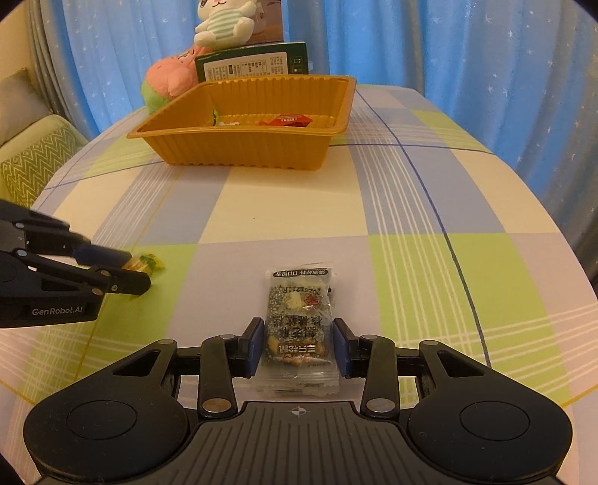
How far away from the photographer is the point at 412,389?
13.0 cm

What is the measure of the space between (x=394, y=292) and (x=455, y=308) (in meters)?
0.048

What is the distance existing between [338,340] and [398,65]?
2.559ft

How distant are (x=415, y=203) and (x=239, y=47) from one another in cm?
43.4

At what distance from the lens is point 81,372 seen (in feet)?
0.492

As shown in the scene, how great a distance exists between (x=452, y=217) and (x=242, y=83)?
1.246 feet

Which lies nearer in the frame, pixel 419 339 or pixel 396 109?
pixel 419 339

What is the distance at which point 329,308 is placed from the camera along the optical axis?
14.3 centimetres

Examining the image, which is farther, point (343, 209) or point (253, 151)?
point (253, 151)

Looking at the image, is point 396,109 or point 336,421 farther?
point 396,109

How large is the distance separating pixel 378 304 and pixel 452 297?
0.058 m

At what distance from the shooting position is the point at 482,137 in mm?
632

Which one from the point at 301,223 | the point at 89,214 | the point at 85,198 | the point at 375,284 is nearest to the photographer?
the point at 375,284

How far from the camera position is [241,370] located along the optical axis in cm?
9.0

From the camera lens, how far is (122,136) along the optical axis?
0.471 m

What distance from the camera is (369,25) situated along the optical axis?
0.564m

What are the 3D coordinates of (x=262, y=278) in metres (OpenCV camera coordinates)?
(-0.027, 0.015, 0.206)

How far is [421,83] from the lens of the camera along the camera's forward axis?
0.571 m

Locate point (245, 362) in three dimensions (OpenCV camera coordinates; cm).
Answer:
(-1.8, 3.6, 9.0)

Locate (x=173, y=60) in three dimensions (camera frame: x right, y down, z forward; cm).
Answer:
(-28.3, -44.6, 46.5)

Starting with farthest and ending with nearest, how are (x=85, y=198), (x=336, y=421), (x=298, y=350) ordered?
1. (x=85, y=198)
2. (x=298, y=350)
3. (x=336, y=421)

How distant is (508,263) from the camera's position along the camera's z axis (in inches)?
7.70

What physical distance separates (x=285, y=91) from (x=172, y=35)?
655 millimetres
